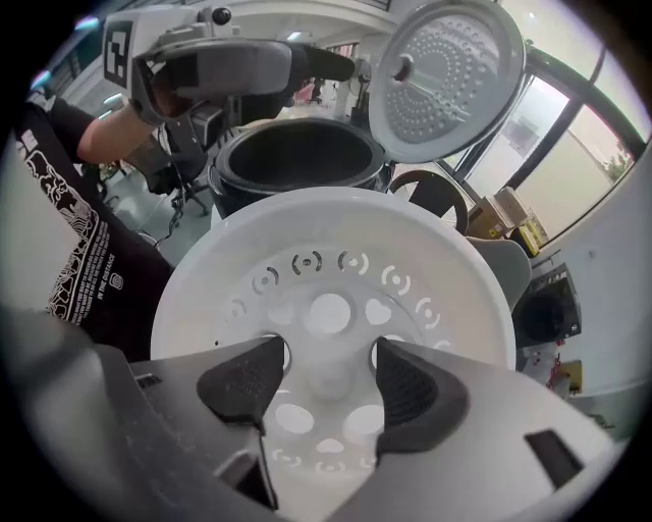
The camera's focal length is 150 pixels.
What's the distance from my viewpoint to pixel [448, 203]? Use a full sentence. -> Pixel [448, 203] appears at a camera distance of 87.8 cm.
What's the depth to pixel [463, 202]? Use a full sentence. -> The image puts pixel [463, 202] at a depth of 80.7 cm.
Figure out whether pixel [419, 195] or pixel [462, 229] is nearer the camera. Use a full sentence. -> Pixel [462, 229] and pixel [419, 195] differ in depth, and the closer of them is pixel [462, 229].
